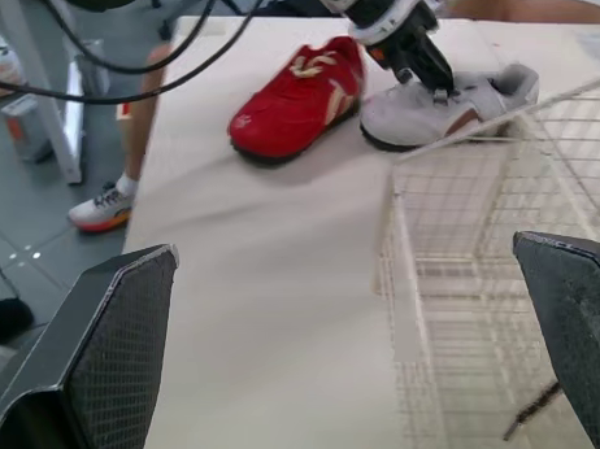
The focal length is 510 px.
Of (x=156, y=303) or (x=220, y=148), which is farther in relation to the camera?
(x=220, y=148)

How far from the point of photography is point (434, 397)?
189 millimetres

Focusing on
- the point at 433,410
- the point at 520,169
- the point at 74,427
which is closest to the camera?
the point at 74,427

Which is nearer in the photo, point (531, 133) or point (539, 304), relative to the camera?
point (539, 304)

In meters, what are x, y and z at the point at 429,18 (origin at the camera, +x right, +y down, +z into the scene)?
(0.105, -0.167, 0.411)

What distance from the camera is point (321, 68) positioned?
443mm

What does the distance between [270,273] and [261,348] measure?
0.061m

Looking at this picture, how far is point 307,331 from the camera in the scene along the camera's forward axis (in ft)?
1.055

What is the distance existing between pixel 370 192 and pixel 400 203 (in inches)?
6.36

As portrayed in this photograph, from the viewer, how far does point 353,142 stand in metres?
0.466

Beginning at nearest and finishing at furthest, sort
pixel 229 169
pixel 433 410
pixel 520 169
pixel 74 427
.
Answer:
pixel 74 427 → pixel 433 410 → pixel 520 169 → pixel 229 169

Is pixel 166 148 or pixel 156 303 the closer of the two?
pixel 156 303

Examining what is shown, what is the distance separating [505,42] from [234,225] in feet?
1.492

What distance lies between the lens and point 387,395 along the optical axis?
0.292 meters

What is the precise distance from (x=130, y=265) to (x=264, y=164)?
0.366 metres

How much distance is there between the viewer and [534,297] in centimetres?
9.4

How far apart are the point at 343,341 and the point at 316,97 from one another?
0.222 metres

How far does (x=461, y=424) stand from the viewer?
278mm

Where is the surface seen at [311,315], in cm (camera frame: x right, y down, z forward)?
(0.7, 6.0, 33.1)

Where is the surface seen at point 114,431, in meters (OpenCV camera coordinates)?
(-0.026, 0.029, 0.069)

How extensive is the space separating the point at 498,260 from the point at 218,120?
285 millimetres

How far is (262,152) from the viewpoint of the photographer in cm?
42.4

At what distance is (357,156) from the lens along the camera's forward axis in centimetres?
45.2
